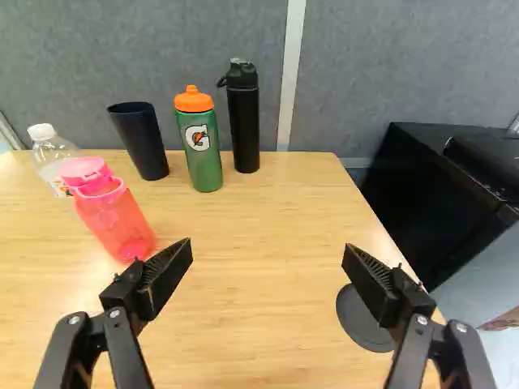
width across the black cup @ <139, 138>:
84 millimeters
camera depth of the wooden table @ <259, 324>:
261 millimeters
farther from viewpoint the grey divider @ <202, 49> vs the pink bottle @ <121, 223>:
the grey divider
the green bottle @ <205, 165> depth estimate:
424 millimeters
